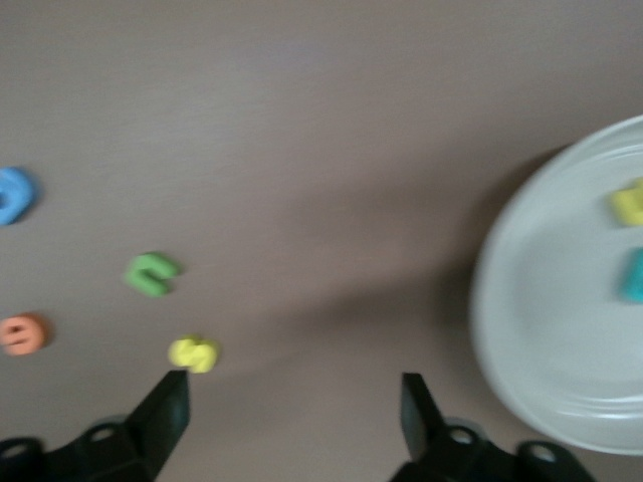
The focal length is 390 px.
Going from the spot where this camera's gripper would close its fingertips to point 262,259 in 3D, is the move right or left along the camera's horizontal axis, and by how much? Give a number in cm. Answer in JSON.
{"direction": "left", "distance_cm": 2.7}

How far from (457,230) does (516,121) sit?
0.225 ft

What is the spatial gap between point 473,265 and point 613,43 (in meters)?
0.139

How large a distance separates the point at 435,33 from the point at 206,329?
0.221m

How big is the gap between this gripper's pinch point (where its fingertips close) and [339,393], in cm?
10.3

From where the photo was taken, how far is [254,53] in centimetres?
21.3

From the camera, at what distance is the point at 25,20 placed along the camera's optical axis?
0.702ft

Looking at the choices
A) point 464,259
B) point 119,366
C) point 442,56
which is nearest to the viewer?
point 442,56

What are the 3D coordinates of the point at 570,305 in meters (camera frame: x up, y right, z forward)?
(-0.038, 0.149, 0.234)

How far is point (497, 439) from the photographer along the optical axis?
26.0 cm

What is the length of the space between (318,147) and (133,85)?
0.365ft

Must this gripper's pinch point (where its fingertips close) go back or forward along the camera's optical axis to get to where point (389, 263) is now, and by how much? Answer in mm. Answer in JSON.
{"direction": "forward", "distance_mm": 72}

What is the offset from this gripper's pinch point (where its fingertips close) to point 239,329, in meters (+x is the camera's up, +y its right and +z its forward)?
(0.004, -0.043, 0.086)

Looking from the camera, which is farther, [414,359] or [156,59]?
[414,359]

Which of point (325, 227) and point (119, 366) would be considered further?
point (119, 366)

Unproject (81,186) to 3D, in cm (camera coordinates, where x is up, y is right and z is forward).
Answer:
(3.4, -14.6, 23.3)

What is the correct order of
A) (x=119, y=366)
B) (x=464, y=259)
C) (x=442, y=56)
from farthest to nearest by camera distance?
1. (x=119, y=366)
2. (x=464, y=259)
3. (x=442, y=56)

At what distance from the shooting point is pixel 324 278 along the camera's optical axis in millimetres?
240

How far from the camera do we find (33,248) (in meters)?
0.242

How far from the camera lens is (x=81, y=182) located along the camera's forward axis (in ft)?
0.762

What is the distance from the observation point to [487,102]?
0.214 metres

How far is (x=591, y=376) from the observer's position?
244 mm

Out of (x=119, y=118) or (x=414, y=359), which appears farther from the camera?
(x=414, y=359)

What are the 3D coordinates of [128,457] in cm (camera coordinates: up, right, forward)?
(-5.5, -5.0, 9.8)

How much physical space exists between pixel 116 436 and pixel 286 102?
177mm

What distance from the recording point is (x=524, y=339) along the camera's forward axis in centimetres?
23.7

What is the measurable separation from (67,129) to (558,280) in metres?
0.303
